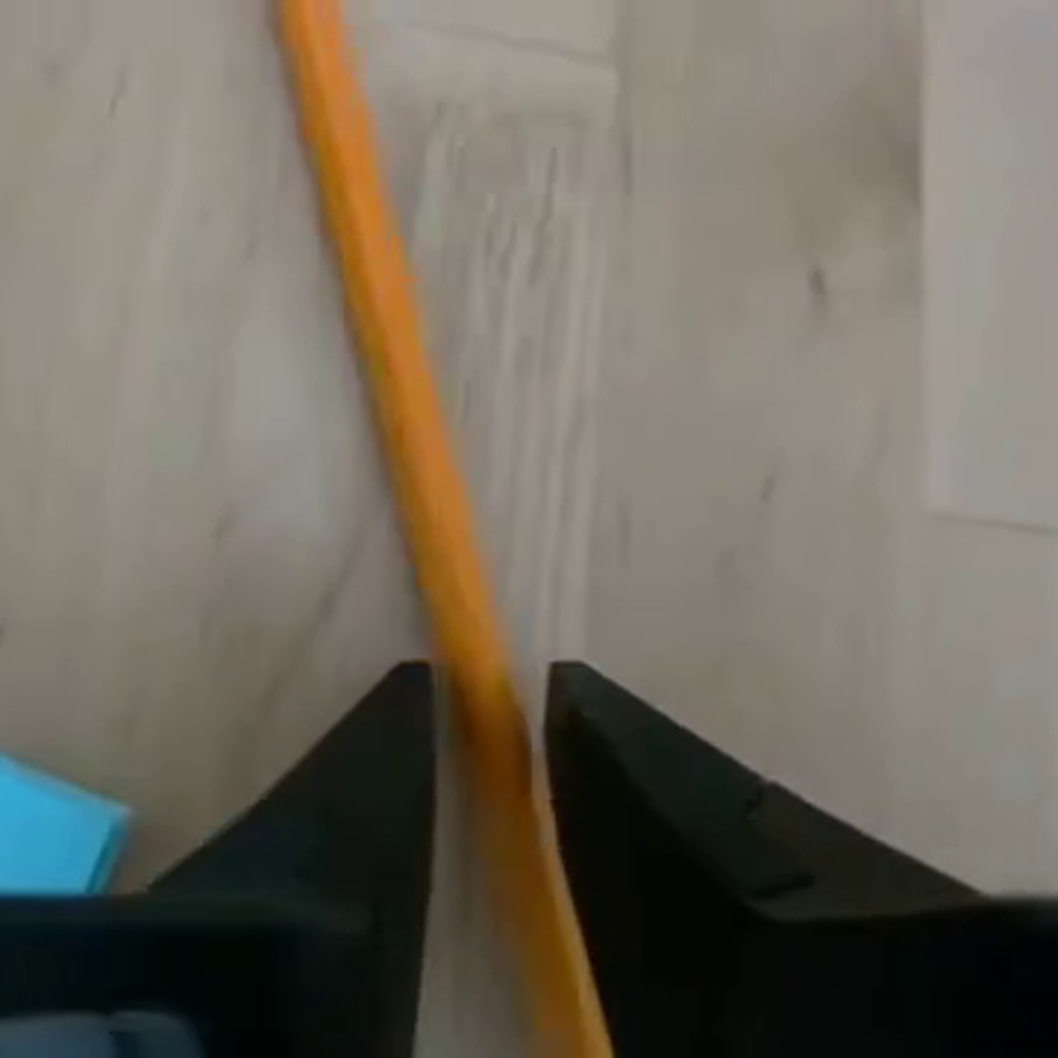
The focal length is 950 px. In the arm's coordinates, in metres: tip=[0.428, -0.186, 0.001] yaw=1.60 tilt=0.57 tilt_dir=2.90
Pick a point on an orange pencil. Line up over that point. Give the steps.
Orange pencil: pixel (407, 468)
Where the gripper would land: (486, 695)
Error right in the picture: about -0.010 m
Error up in the picture: about 0.026 m
Picture right, in the arm's axes = (cos(yaw), sin(yaw)) = (cos(1.60), sin(1.60)) = (-0.029, 1.000)
Picture up, in the arm's axes = (-sin(yaw), cos(yaw)) = (-1.000, -0.029)
Move = error right * picture right + error up * picture up = -0.010 * (-0.029, 1.000) + 0.026 * (-1.000, -0.029) = (-0.026, -0.011) m
Goal = tip + move = (0.428, -0.186) + (-0.026, -0.011) = (0.402, -0.197) m
Length of the move = sqrt((-0.026)^2 + (-0.011)^2) = 0.028 m
Lined up before moving (within 0.02 m)? 0.028 >= 0.02, so no
